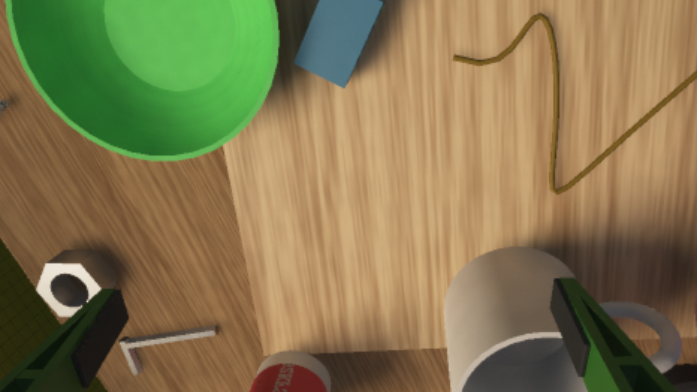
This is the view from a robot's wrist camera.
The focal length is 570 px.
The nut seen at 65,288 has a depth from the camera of 390mm.
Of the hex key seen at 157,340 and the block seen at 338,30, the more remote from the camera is the hex key.
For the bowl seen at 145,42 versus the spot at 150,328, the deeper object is the spot at 150,328.
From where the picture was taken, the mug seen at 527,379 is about 362mm away.
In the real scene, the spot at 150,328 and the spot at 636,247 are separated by 326mm, point to point.
